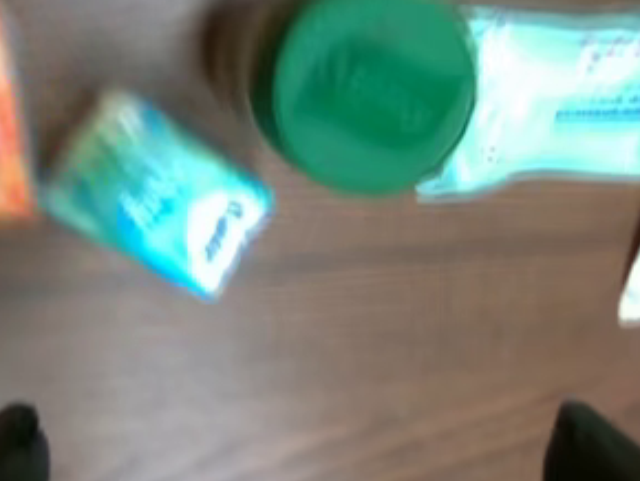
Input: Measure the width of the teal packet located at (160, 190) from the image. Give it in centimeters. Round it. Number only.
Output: 5
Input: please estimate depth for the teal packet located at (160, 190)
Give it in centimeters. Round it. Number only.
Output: 26
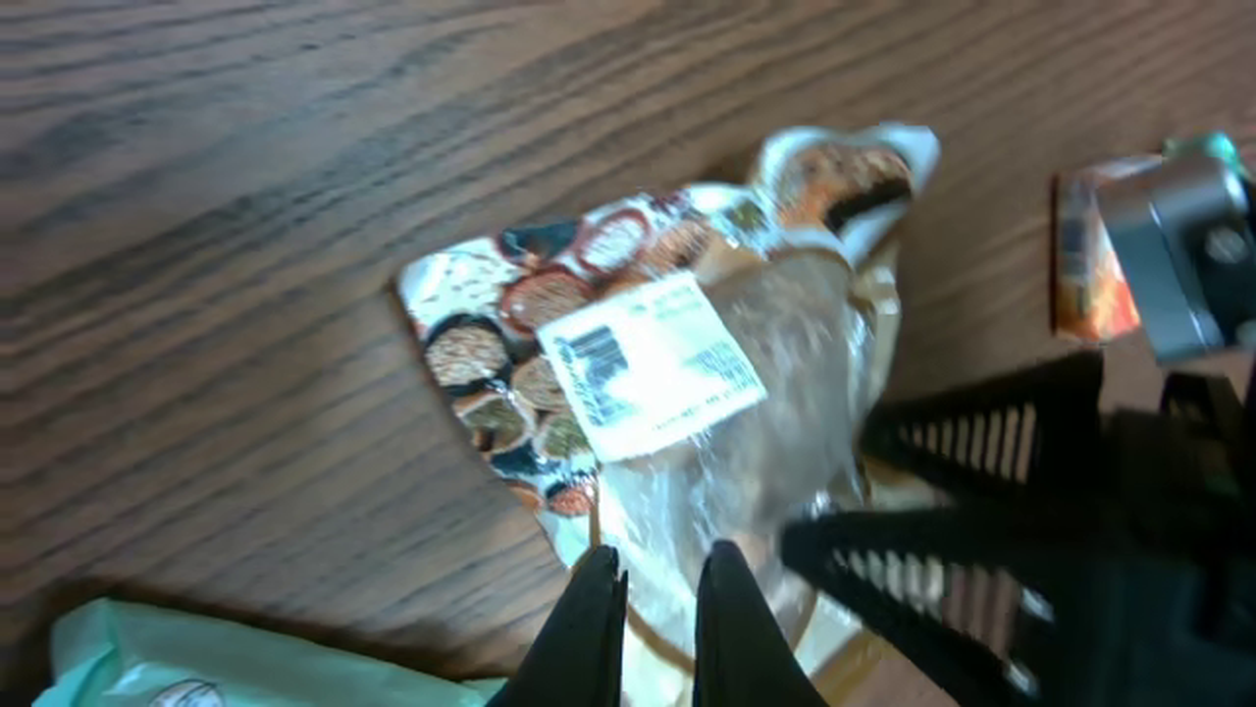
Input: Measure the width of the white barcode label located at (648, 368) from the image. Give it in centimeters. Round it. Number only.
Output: 5
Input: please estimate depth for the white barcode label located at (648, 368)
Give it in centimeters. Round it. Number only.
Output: 17
